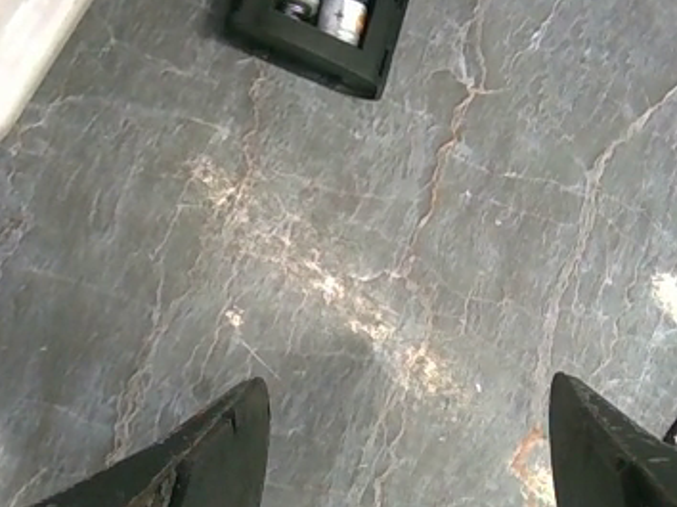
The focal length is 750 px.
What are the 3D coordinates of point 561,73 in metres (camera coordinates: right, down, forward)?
(0.061, -0.049, 0.203)

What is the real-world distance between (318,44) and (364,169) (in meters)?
0.031

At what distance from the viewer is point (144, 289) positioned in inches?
6.46

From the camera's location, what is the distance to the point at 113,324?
0.531 feet

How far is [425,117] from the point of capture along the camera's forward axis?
0.618ft

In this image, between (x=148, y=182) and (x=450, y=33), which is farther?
(x=450, y=33)

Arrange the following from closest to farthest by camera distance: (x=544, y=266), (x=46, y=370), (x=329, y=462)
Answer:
(x=46, y=370) < (x=329, y=462) < (x=544, y=266)

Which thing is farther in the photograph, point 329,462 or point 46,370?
point 329,462

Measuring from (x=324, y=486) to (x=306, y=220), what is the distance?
0.207 feet

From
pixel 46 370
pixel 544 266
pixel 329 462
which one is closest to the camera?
pixel 46 370

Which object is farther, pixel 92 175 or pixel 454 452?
pixel 454 452

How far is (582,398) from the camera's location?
12.7cm

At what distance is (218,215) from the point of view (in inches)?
6.69

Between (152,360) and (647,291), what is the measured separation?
0.140m

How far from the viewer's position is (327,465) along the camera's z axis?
178 mm

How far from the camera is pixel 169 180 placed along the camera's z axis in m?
0.167

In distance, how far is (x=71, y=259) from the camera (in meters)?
0.159

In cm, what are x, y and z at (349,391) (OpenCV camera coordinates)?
(0.3, 3.3, 18.0)

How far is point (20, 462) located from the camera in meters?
0.155

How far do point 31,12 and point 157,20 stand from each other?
31 mm

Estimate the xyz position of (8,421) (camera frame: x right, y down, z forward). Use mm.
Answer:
(-65, 34, 154)

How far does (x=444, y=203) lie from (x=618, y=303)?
0.063 metres

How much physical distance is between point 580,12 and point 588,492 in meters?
0.144
